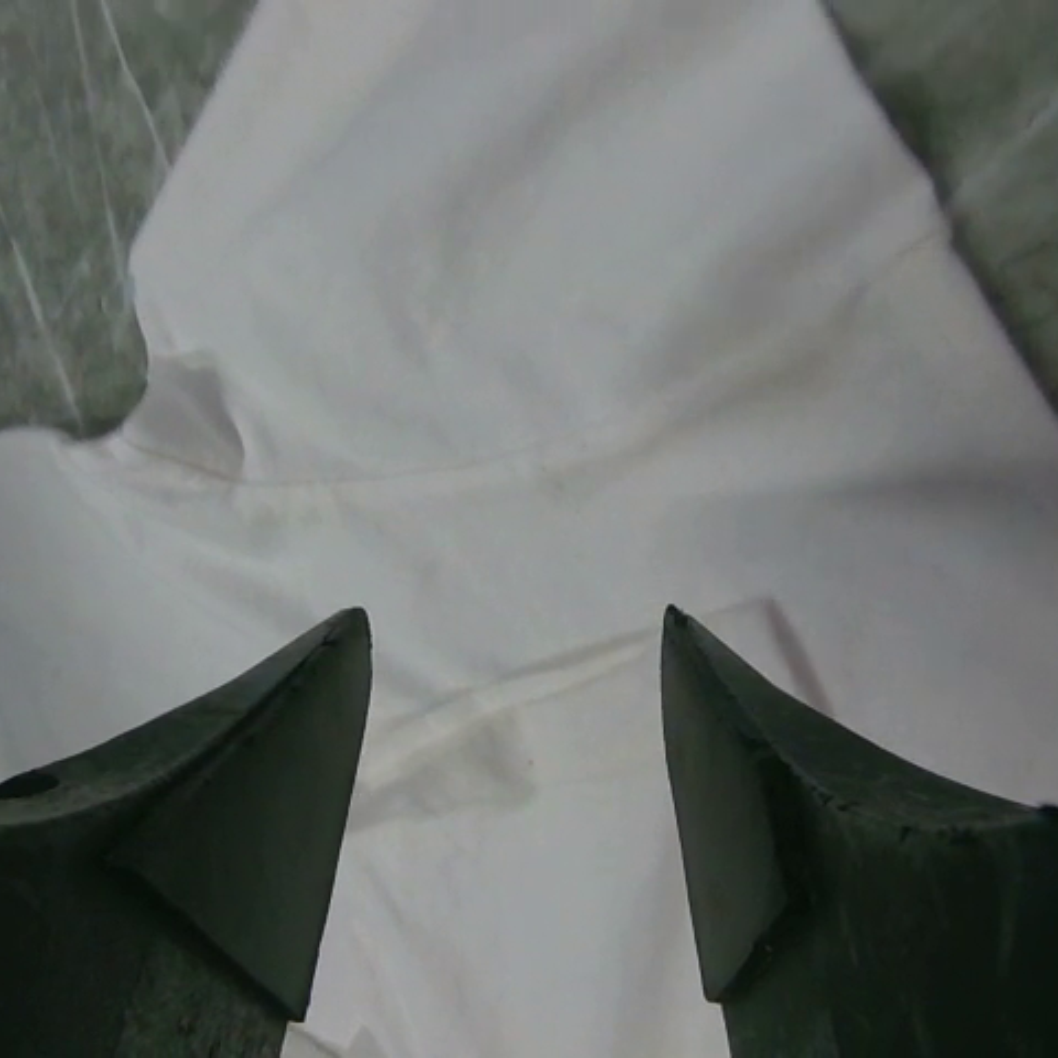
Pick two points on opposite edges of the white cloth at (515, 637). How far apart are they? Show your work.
Actual size ≈ 27.0 cm
Opposite edges: (209, 107), (692, 943)
Size in the image = √((692 - 209)² + (943 - 107)²) = 965 px
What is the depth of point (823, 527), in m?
0.183
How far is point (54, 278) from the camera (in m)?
0.310
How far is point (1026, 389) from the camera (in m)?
0.155
